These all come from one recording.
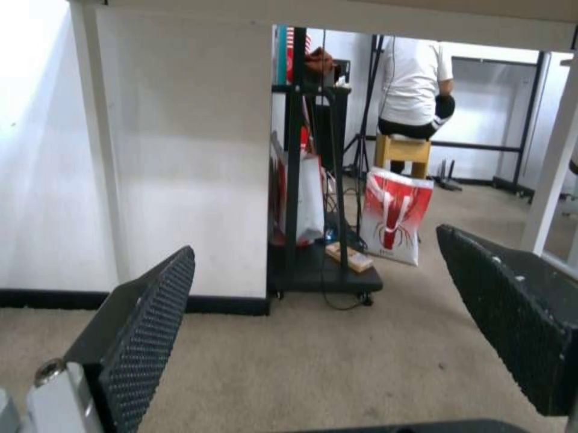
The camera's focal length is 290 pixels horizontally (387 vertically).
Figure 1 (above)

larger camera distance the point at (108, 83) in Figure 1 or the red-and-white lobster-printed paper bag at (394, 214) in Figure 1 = red-and-white lobster-printed paper bag at (394, 214) in Figure 1
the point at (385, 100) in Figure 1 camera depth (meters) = 2.06
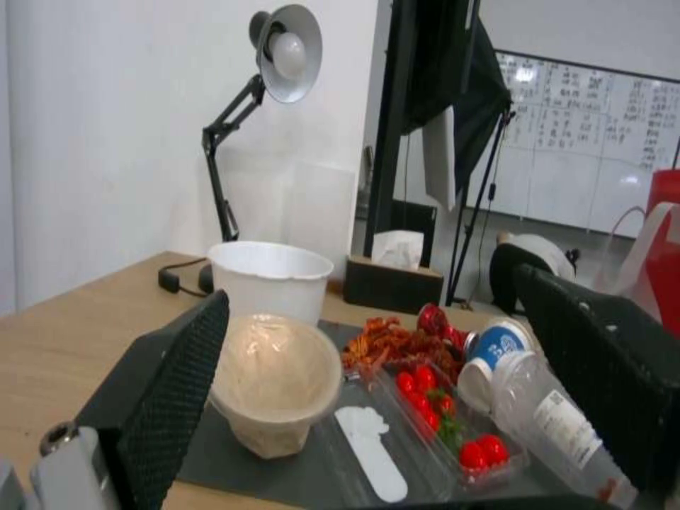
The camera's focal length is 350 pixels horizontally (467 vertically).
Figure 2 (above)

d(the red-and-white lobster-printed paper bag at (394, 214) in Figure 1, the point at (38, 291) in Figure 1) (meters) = 1.37
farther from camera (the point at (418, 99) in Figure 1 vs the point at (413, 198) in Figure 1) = point at (418, 99) in Figure 1
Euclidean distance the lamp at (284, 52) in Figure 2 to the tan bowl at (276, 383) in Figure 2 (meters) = 0.39
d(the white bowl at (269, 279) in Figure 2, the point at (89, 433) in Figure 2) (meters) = 0.45
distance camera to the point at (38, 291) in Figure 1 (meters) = 0.91
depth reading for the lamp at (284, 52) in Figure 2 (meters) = 0.56
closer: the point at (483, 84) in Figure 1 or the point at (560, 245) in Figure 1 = point at (560, 245) in Figure 1
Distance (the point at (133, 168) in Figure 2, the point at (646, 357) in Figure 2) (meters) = 1.03
